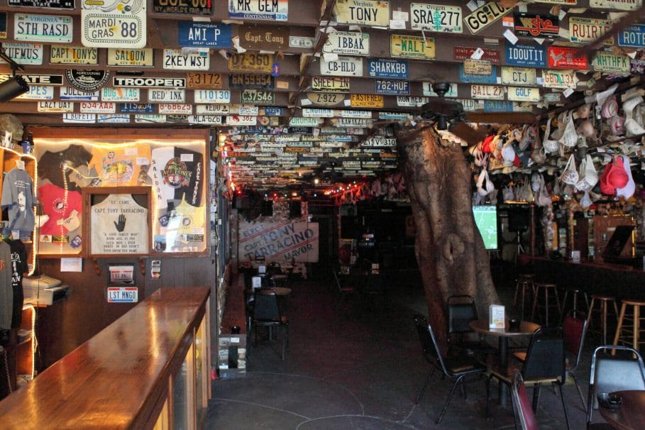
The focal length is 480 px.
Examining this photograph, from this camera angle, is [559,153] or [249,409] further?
[559,153]

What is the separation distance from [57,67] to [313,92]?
211 centimetres

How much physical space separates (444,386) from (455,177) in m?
2.56

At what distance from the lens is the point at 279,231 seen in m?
16.5

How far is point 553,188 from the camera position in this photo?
31.3ft

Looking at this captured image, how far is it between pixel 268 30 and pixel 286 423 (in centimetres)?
317

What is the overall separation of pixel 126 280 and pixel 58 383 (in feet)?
12.4

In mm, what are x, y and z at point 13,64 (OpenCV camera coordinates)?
(-2200, -1070, 3416)

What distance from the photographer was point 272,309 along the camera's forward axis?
6.52 meters

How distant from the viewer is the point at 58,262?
517 cm

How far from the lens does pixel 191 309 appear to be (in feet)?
10.6

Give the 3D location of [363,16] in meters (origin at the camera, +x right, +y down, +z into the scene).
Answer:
(0.25, -1.23, 2.97)

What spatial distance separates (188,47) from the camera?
10.5 ft

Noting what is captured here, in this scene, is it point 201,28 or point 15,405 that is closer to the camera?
point 15,405

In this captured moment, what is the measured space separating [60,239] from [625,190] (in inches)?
240

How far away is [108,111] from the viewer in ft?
15.5

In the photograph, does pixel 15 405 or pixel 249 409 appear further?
pixel 249 409

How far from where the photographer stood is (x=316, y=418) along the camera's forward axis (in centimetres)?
425

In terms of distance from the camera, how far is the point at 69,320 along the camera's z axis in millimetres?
5191

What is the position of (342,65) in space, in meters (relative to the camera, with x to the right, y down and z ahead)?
(0.16, -1.18, 3.79)

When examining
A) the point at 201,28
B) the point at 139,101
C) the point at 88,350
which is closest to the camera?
the point at 88,350

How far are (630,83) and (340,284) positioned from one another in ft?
27.4

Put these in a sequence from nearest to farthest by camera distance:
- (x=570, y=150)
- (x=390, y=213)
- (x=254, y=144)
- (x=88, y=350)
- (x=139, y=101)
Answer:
(x=88, y=350), (x=139, y=101), (x=570, y=150), (x=254, y=144), (x=390, y=213)
